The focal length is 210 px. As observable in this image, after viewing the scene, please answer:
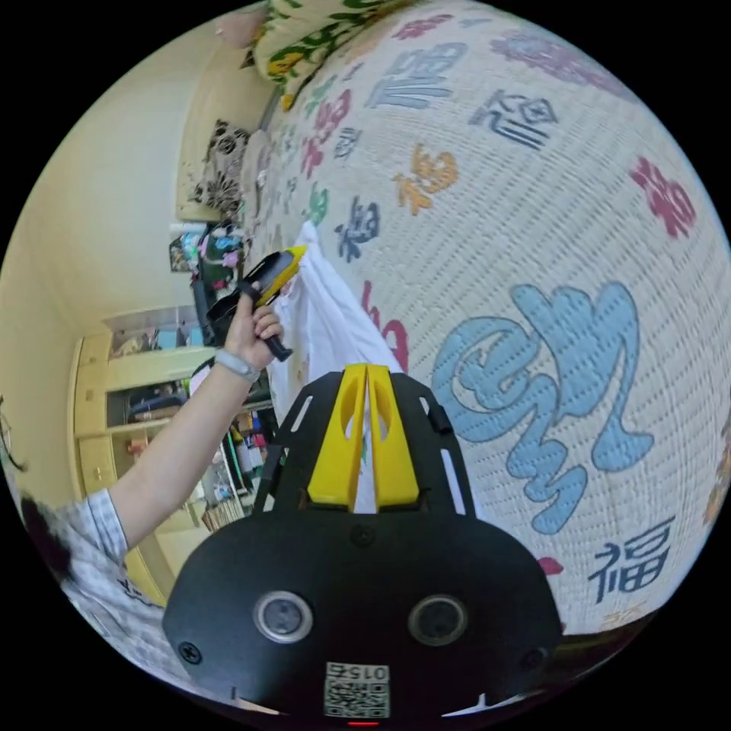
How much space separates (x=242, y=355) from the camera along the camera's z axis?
26.9 cm

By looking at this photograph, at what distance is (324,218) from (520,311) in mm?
288

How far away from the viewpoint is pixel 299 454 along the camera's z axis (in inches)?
2.76

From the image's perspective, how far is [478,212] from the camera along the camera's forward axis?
10.7 cm

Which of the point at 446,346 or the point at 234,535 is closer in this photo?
the point at 234,535

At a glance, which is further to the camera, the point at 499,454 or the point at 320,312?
the point at 320,312

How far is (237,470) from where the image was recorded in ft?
5.958

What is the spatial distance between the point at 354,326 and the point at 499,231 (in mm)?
172

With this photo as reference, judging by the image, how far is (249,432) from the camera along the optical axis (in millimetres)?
2067

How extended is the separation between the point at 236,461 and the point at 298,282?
85.25 inches

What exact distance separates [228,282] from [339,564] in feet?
6.945

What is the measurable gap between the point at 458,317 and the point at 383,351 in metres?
0.086

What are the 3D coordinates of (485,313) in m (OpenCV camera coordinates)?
(0.076, -0.038, 0.123)

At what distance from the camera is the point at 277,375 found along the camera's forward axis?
25.68 inches

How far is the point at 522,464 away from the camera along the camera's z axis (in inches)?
4.46

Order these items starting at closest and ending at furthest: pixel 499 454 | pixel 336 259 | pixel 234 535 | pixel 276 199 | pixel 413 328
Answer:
pixel 234 535 < pixel 499 454 < pixel 413 328 < pixel 336 259 < pixel 276 199

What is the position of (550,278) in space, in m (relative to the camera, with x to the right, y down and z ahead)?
(0.101, -0.052, 0.086)

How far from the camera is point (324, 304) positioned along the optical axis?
293 millimetres

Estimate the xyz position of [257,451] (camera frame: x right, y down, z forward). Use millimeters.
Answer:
(-1242, 909, 2150)

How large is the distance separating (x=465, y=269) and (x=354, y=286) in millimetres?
134

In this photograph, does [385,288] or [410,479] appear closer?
[410,479]

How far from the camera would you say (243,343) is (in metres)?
0.267

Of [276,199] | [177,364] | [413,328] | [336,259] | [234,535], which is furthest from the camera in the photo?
[177,364]
